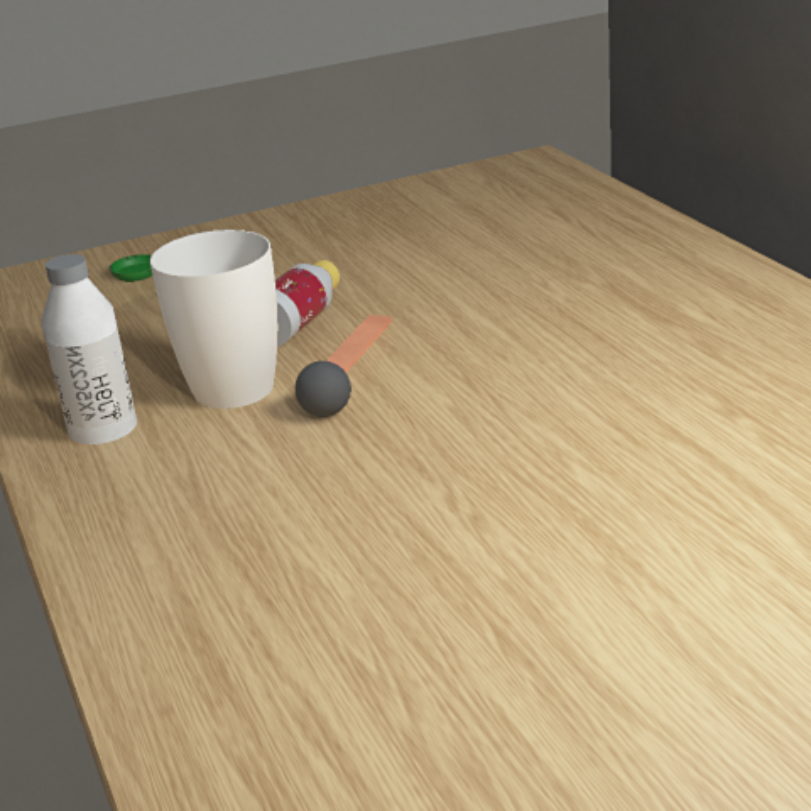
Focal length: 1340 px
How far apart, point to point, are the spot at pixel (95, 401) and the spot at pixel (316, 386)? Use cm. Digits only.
17.3
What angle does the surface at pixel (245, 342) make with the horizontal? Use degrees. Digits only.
84
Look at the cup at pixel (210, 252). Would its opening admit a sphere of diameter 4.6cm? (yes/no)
Yes
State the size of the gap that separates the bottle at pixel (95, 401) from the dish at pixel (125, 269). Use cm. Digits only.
26.9
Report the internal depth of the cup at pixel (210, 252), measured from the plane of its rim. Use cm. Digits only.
12.0
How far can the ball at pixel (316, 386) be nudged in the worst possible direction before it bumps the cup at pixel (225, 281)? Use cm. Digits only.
3.6
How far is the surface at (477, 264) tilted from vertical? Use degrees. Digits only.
90
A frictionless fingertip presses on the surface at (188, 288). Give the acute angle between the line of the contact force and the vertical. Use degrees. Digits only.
89
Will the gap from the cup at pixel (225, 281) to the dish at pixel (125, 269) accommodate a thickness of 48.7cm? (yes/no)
No
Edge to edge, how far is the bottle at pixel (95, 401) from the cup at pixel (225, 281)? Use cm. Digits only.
3.8
